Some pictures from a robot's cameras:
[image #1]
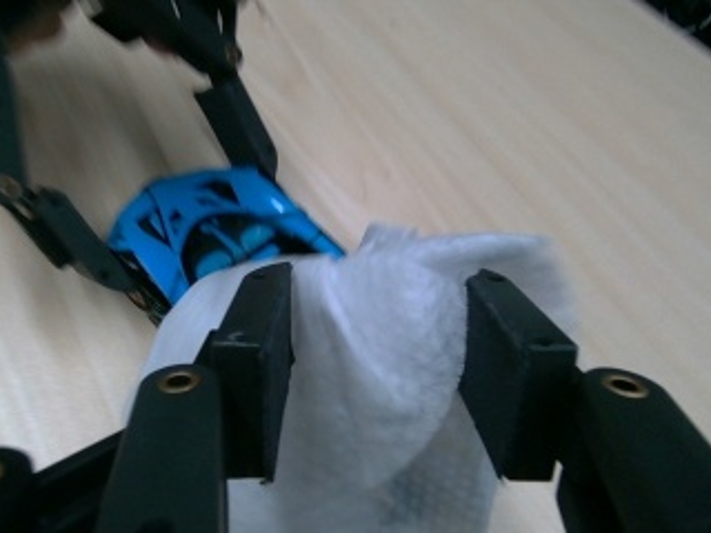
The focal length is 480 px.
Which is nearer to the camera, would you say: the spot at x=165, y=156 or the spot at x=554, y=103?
the spot at x=165, y=156
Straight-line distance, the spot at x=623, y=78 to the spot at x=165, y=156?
0.315 metres
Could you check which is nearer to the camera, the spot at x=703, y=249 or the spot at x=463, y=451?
the spot at x=463, y=451
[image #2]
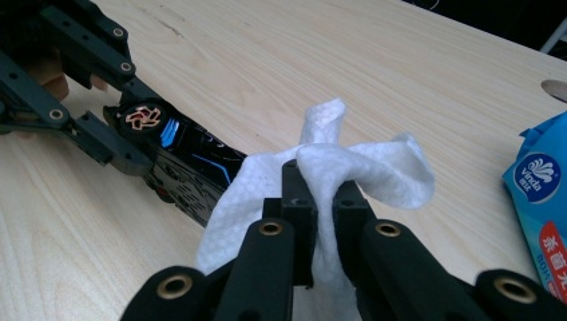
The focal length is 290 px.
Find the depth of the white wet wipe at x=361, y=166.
0.093 metres
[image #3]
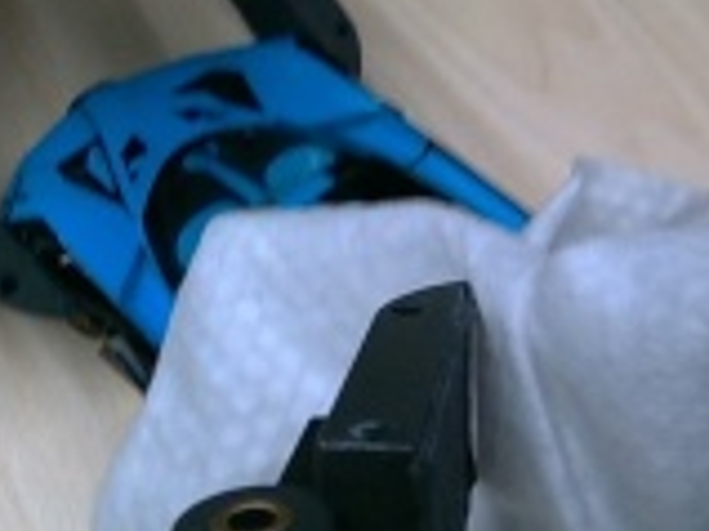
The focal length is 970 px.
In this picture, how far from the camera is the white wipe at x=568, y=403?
0.094 metres
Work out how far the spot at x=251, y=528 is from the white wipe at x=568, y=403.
0.037 metres
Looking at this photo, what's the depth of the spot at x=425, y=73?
0.223 metres
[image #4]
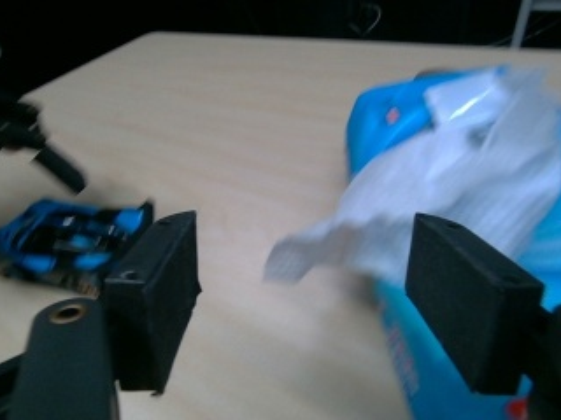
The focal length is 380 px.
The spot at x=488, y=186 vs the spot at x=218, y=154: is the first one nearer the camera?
yes
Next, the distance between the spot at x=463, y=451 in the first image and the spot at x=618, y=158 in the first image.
0.241 metres
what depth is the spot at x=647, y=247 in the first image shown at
0.256 metres
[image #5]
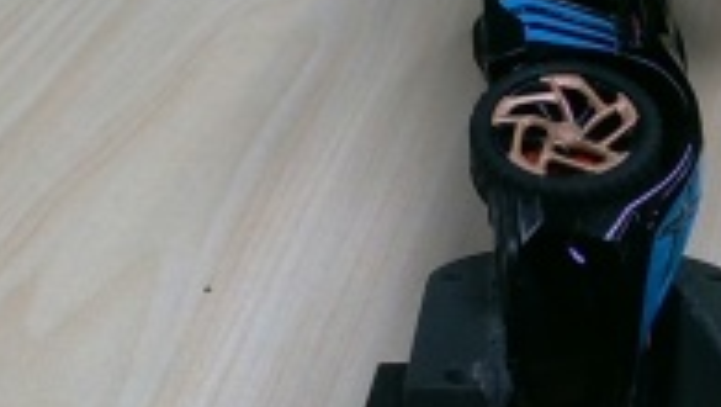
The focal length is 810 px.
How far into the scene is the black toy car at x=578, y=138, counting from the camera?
0.073 metres
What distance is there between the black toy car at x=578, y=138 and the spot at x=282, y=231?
0.108 metres
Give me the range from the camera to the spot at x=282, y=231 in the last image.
0.174 metres
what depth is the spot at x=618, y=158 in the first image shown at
0.294 metres
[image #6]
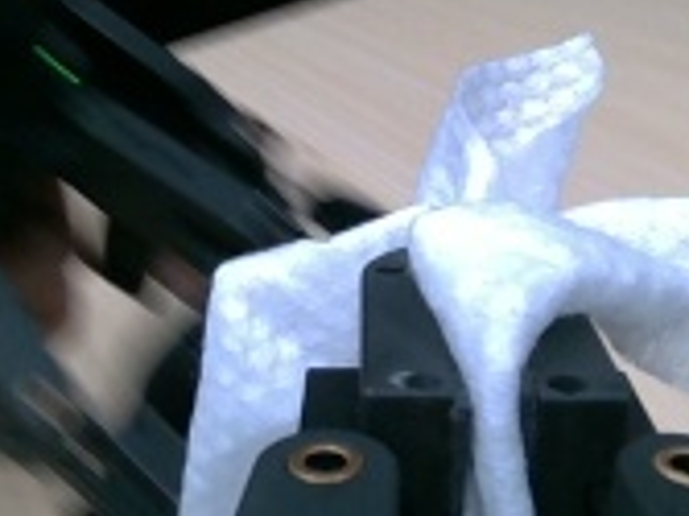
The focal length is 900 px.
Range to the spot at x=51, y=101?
0.171 metres
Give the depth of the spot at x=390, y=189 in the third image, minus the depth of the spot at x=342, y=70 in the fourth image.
-0.273 metres
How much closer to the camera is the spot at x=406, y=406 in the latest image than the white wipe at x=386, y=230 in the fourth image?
0.084 metres
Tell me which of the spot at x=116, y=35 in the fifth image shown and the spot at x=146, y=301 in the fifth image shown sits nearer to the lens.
the spot at x=146, y=301 in the fifth image shown
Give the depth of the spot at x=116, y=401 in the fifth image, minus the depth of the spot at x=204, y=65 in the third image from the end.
-0.381 metres
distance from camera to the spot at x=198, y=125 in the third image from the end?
0.405 metres
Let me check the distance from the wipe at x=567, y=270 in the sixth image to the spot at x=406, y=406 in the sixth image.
0.026 metres
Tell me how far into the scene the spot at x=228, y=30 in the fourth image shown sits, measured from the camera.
1.531 metres
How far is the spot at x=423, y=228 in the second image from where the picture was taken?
0.188 metres
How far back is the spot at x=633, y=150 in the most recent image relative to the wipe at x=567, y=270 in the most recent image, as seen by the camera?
0.330 metres
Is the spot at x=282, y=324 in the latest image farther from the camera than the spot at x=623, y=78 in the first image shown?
no
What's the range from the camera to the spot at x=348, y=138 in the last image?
0.450 metres
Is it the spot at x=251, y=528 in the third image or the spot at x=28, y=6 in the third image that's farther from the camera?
the spot at x=28, y=6 in the third image
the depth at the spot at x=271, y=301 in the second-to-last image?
0.163 metres
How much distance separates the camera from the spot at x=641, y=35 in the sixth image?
0.524 metres
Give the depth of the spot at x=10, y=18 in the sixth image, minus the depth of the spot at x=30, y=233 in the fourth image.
-0.109 metres
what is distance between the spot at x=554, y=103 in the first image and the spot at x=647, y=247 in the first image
0.110 metres
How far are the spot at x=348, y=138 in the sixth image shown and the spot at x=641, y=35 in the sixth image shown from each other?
0.202 metres
